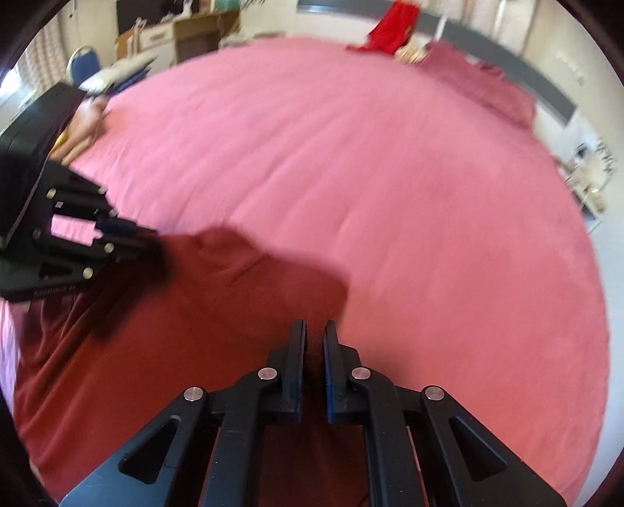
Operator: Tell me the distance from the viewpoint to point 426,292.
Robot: around 174 millimeters
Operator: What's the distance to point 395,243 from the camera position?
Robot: around 189 millimeters
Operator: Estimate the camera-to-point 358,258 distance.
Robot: around 180 millimeters
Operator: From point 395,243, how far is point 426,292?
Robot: around 47 millimeters
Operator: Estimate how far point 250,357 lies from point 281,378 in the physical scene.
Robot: around 75 millimeters
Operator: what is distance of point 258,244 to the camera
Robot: around 180 millimeters
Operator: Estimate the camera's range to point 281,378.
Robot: around 80 millimeters
